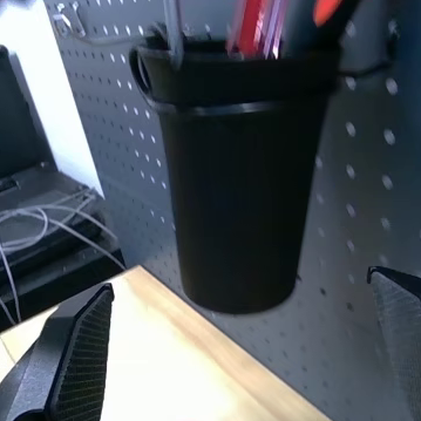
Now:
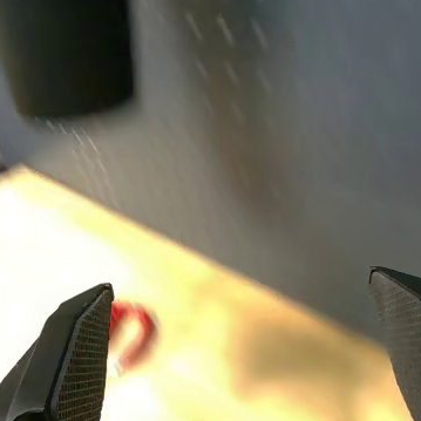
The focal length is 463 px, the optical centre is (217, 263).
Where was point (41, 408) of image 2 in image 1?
on the gripper
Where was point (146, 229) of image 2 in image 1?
[250, 353]
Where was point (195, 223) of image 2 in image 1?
[306, 365]
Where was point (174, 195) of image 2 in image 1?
[289, 334]
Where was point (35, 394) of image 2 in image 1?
on the gripper
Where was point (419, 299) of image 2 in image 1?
on the gripper
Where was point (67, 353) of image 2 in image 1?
on the gripper
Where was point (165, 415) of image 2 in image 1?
out of view
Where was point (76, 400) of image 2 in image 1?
on the gripper
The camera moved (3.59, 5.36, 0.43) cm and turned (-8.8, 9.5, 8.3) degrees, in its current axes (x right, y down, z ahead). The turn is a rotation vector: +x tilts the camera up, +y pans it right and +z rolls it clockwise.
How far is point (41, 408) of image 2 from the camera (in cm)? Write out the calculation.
Match in image 1: it moves with the camera, so can't triangulate
Depth by eye ~ 7.9 cm
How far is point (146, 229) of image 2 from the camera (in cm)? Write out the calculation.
Match in image 1: (250, 353)
Lens distortion: small
With the camera's turn undone = (250, 353) rotated by (8.8, -9.5, -8.3) degrees = (181, 281)
Parallax in y = 281 - 229 = 52 px
Pixels from centre = 281 - 263 = 18 px
Depth = (focal length * move down - pixels from centre * move ahead) / parallax = (463 * 5.36 - 18 * 0.43) / 52 = (2481.68 - 7.74) / 52 = 2473.94 / 52 = 47.6 cm
